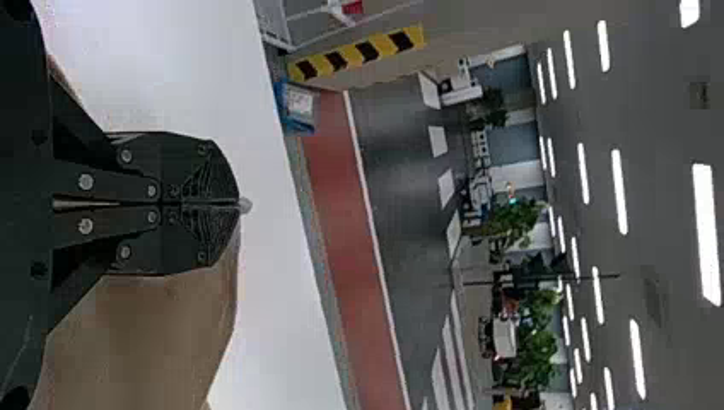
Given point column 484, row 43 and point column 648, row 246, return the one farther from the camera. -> point column 648, row 246
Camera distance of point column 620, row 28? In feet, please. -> 15.1 ft
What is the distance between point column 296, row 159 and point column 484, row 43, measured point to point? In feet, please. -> 4.3 ft
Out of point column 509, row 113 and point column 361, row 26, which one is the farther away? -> point column 509, row 113
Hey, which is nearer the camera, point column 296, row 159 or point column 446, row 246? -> point column 296, row 159
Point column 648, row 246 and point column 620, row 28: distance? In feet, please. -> 9.2 ft
